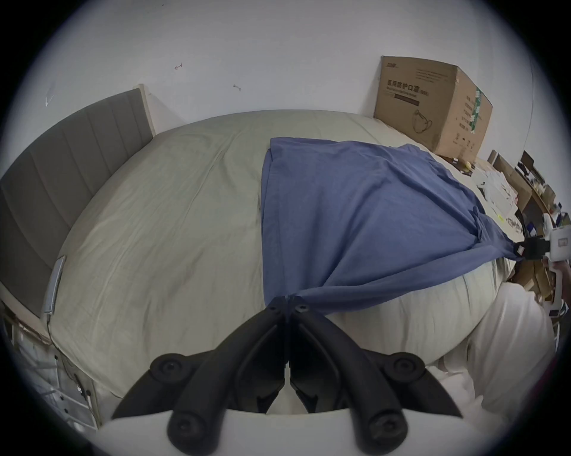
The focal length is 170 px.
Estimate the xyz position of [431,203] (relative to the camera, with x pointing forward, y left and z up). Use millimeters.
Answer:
(258, -297, 51)

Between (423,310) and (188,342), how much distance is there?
0.27m

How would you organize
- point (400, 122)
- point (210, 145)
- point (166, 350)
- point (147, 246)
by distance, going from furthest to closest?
point (400, 122) → point (210, 145) → point (147, 246) → point (166, 350)

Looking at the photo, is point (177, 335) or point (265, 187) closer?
point (177, 335)

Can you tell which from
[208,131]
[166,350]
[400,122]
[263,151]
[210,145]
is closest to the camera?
[166,350]

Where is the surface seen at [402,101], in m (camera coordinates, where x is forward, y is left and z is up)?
(0.637, -0.681, 0.741)

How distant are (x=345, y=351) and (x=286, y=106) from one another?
45.03 inches

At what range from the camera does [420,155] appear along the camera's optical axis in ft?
1.32

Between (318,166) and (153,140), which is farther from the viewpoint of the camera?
(153,140)

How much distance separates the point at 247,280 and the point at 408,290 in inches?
7.22

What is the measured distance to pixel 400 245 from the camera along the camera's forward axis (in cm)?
19.6

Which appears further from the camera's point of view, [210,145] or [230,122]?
[230,122]

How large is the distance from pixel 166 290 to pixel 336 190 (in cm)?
28.9

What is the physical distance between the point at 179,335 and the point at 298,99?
3.830 feet

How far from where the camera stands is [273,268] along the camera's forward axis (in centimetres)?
18.4

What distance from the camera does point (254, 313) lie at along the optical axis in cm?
15.6

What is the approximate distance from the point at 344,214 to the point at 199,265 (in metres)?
0.21

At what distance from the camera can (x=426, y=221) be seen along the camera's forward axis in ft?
0.74

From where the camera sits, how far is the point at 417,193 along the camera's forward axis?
27.6 cm

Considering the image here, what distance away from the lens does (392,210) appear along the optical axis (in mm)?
240

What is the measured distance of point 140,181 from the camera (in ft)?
1.15

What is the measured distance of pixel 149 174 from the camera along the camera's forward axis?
0.37 metres

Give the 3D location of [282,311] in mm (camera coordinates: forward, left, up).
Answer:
(87, 2, -46)
